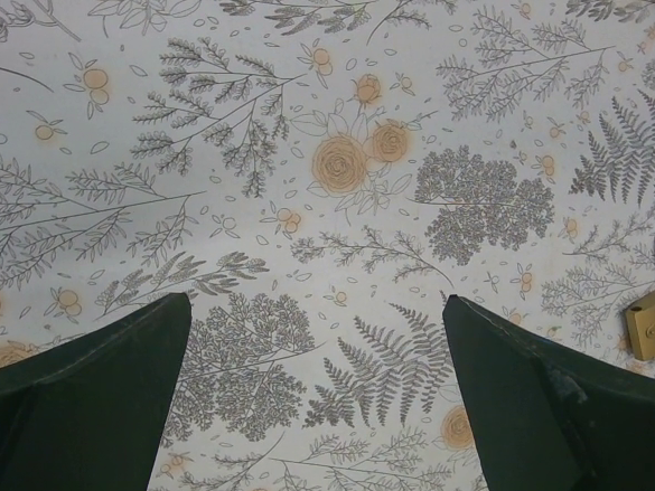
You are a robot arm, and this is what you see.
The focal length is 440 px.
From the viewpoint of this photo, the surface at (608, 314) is 39.7 cm away.
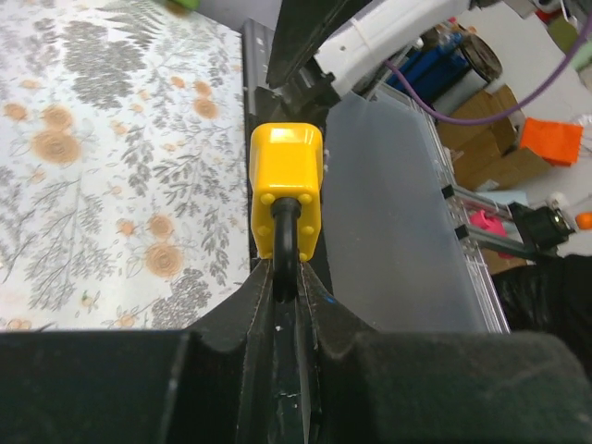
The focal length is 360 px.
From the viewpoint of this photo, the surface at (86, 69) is 46.5 cm away.
